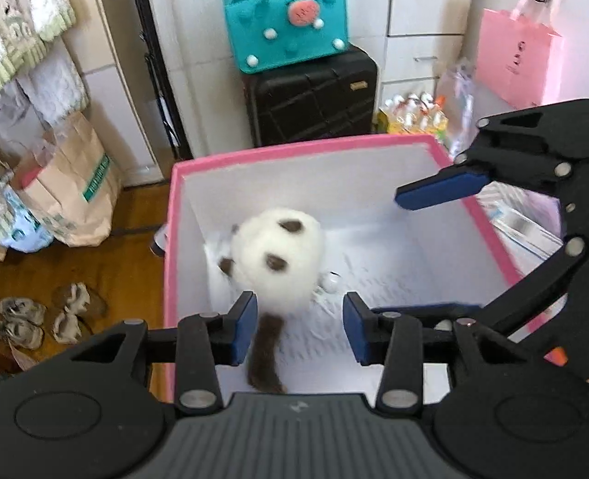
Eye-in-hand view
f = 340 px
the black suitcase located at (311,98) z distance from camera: 82.0 cm
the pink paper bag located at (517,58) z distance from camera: 72.4 cm
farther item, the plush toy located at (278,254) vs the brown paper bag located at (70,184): The brown paper bag
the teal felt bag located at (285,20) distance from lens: 67.7 cm
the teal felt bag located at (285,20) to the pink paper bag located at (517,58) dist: 66.4 cm
